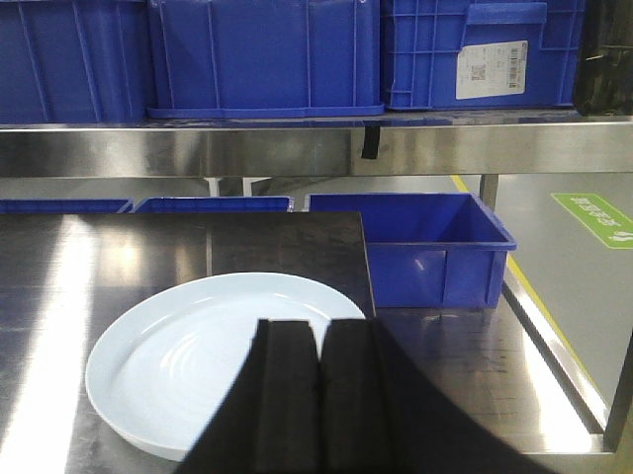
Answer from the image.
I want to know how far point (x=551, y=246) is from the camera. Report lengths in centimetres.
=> 207.5 centimetres
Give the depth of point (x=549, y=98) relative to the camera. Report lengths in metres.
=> 0.752 metres
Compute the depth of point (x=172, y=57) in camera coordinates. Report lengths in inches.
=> 28.5 inches
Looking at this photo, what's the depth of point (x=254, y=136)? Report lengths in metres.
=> 0.573 metres
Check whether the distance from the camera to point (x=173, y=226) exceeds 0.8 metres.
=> no
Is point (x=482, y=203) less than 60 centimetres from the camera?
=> no
